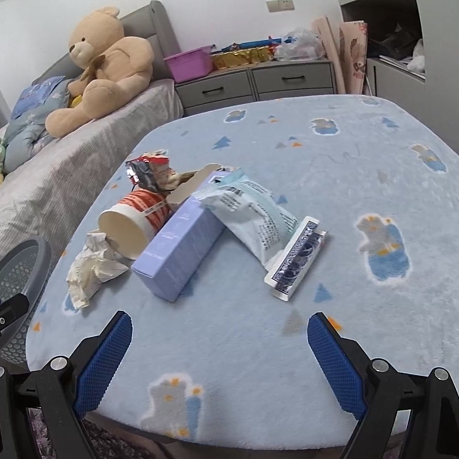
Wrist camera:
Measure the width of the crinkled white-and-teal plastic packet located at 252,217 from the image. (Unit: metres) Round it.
0.05 m, roughly.
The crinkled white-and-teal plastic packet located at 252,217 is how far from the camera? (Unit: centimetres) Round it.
Maybe 22 cm.
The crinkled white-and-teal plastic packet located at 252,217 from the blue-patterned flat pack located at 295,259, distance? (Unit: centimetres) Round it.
Somewhere around 5 cm.
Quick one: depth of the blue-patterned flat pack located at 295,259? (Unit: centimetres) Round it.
Approximately 20 cm.
